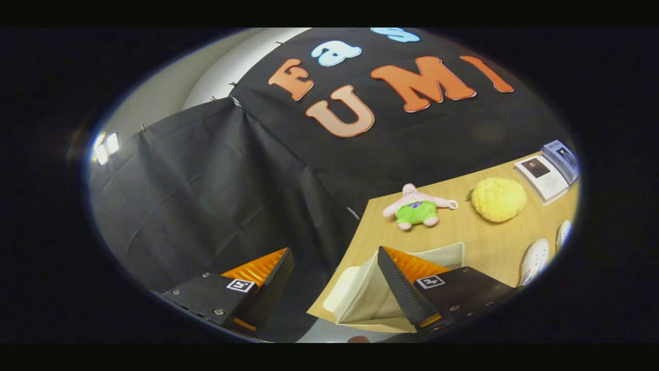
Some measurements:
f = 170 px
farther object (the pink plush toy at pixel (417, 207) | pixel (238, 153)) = Pixel (238, 153)
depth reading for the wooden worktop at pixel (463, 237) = 14 inches
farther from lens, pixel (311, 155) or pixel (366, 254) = Pixel (311, 155)
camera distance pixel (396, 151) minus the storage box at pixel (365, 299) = 17 inches
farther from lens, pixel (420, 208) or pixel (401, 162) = Pixel (401, 162)
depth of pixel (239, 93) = 28 inches
